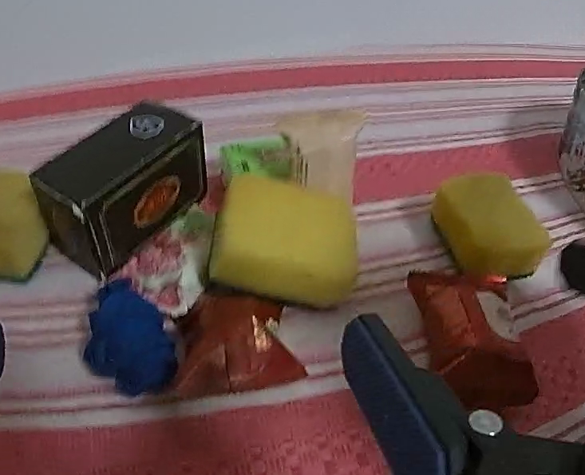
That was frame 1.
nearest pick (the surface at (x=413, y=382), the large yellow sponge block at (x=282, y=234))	the surface at (x=413, y=382)
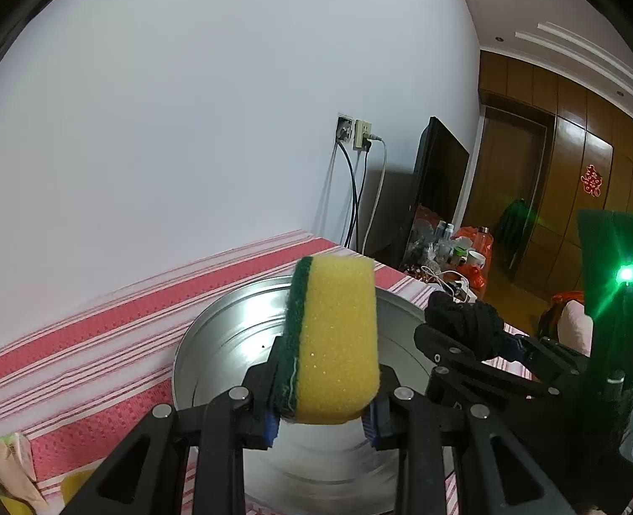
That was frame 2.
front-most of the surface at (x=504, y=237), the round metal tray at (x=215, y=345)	the round metal tray at (x=215, y=345)
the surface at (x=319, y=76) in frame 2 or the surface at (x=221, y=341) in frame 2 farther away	the surface at (x=319, y=76) in frame 2
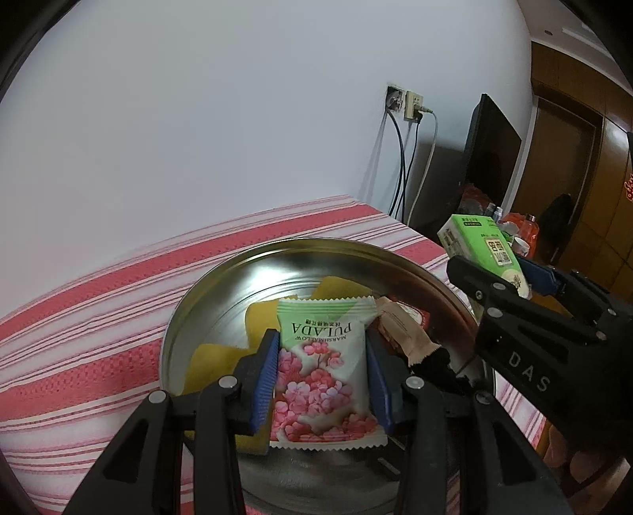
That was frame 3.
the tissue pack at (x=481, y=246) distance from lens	5.7 inches
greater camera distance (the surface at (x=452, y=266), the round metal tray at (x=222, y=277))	the round metal tray at (x=222, y=277)
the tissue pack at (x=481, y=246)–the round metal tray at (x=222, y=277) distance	9.1 inches
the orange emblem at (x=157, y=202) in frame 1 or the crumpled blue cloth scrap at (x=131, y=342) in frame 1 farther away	the orange emblem
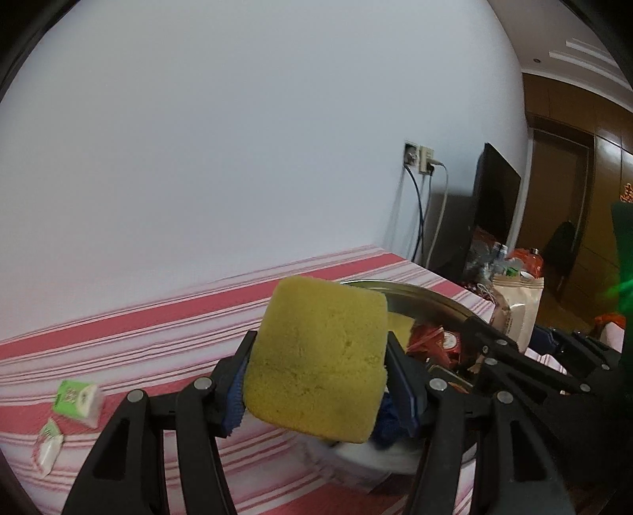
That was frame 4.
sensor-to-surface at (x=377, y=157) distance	22.4 inches
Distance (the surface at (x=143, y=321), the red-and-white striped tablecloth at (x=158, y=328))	1.6 inches
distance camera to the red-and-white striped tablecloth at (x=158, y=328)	11.5 inches
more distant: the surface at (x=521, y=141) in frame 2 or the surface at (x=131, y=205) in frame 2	the surface at (x=521, y=141) in frame 2
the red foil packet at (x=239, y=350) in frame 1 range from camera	7.7 inches
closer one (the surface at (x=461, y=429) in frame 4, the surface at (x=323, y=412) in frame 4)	the surface at (x=461, y=429) in frame 4
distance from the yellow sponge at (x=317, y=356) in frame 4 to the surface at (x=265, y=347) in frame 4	0.8 inches
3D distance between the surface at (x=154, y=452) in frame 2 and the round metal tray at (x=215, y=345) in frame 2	8.0 inches
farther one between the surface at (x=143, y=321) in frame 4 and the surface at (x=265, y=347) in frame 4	the surface at (x=143, y=321) in frame 4
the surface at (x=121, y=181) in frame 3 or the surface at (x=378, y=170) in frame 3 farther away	the surface at (x=378, y=170) in frame 3
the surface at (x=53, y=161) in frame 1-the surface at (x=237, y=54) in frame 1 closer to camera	the surface at (x=53, y=161) in frame 1
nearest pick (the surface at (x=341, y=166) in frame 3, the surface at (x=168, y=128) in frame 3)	the surface at (x=168, y=128) in frame 3
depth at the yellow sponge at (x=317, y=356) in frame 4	3.4 inches
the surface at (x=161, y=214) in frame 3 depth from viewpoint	13.7 inches
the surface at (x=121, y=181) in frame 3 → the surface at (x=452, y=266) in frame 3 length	17.2 inches
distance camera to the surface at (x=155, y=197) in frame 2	13.5 inches
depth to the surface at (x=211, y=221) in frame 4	15.3 inches
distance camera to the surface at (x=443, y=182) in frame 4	32.1 inches
